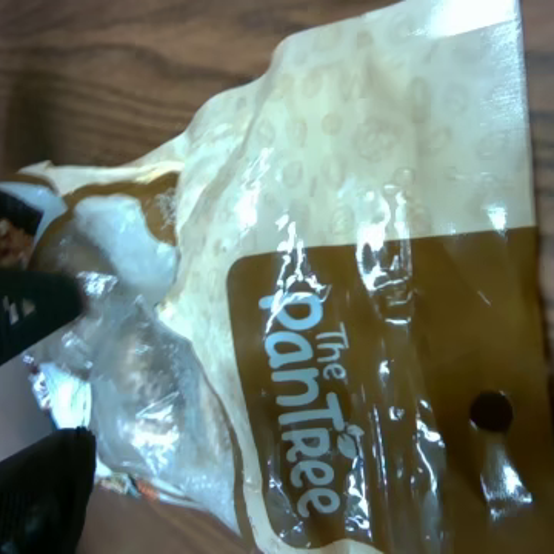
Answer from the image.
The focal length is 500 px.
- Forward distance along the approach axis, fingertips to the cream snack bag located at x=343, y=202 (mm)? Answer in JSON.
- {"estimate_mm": 29}
